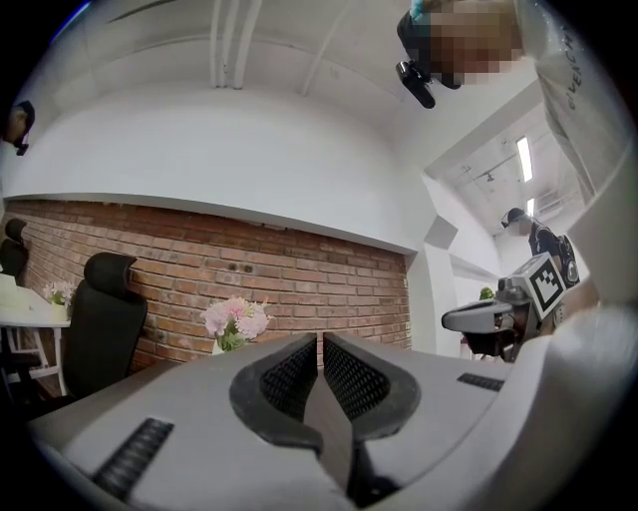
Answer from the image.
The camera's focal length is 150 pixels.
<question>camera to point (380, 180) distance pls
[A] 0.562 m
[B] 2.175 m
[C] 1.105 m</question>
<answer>[C]</answer>
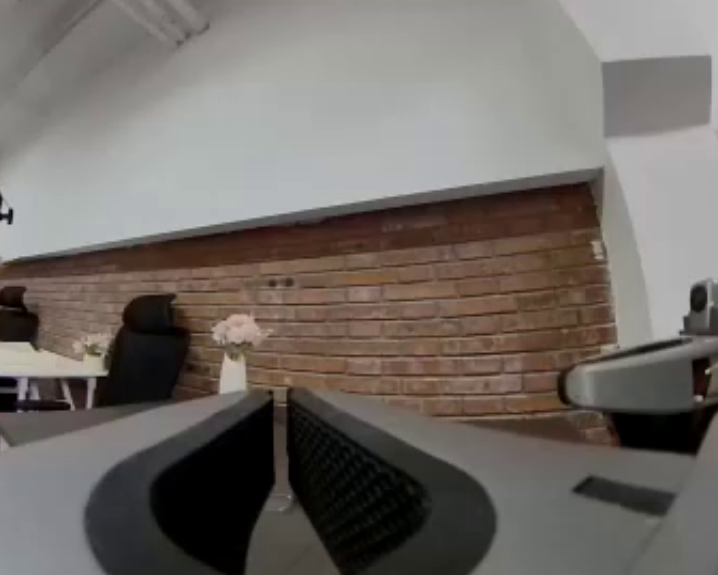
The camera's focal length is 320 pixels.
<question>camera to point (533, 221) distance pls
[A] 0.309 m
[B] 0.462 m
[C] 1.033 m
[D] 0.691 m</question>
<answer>[C]</answer>
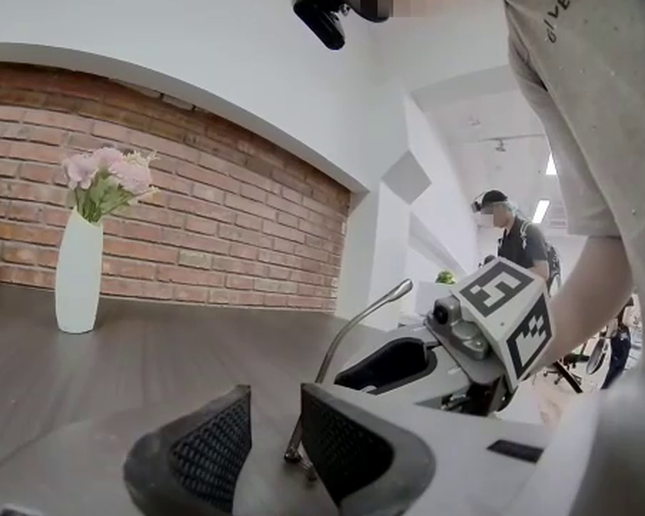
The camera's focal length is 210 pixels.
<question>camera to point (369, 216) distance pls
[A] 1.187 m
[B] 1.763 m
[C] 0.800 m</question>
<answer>[A]</answer>
